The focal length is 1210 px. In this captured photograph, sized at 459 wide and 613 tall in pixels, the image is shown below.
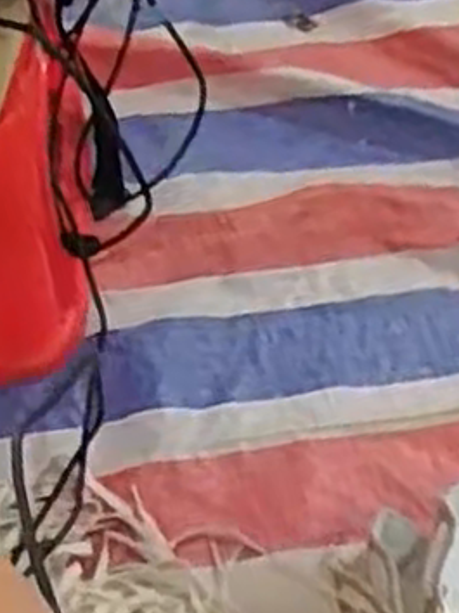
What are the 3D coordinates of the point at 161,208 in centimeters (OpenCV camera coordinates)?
(-5.7, -8.3, 102.8)

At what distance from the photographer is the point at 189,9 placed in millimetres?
1126

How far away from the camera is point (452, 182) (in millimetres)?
1019

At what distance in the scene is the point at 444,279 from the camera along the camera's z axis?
97.9 cm

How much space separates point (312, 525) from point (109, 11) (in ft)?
1.68

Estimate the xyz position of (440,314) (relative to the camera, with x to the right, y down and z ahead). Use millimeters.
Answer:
(160, 4, 960)

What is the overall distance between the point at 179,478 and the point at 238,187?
0.28 meters

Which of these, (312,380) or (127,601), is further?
(312,380)

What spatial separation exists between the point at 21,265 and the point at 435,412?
0.33 m

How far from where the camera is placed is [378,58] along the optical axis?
1.10 metres

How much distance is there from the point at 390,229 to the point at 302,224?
7.0 cm

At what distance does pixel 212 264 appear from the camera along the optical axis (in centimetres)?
96.3

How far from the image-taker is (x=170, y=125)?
3.336 ft

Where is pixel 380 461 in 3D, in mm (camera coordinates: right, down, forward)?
(104, 107, 888)

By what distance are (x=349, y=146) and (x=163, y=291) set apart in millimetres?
237

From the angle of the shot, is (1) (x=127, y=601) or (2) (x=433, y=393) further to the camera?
(2) (x=433, y=393)

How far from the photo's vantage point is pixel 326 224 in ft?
3.27

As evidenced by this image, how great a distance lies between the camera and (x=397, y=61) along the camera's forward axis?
1.09 meters

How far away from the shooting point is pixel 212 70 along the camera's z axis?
105.8 centimetres
